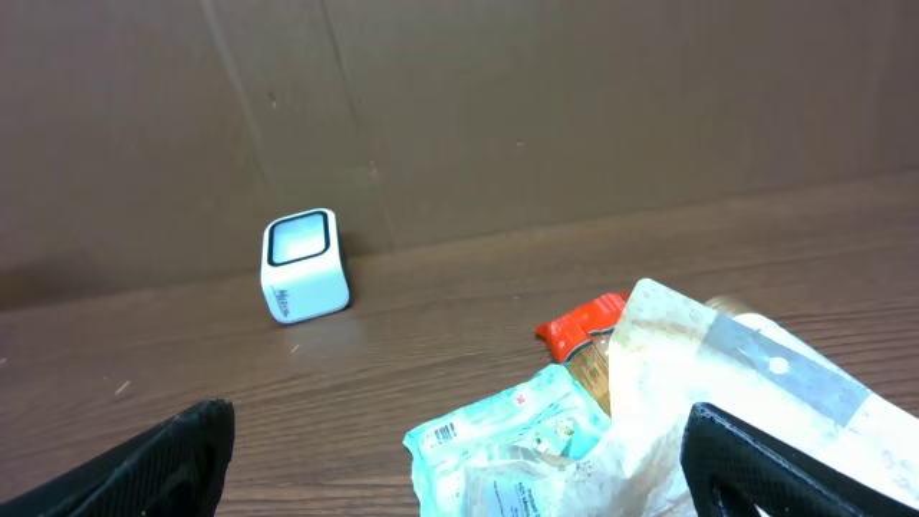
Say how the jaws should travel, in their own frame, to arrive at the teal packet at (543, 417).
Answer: right by 5.5 cm, down by 14.3 cm, forward by 15.4 cm
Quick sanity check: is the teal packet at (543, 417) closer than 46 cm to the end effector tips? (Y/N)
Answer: Y
